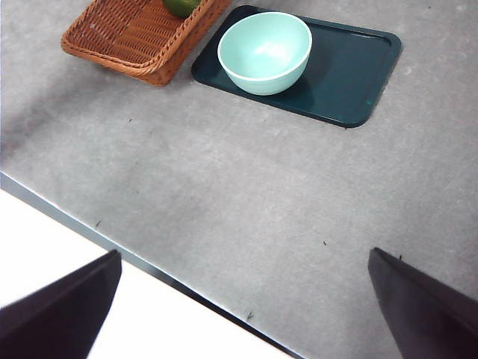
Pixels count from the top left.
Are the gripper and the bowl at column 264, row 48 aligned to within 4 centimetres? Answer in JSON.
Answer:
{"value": false}
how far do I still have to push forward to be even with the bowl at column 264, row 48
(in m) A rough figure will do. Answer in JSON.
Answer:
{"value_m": 0.40}
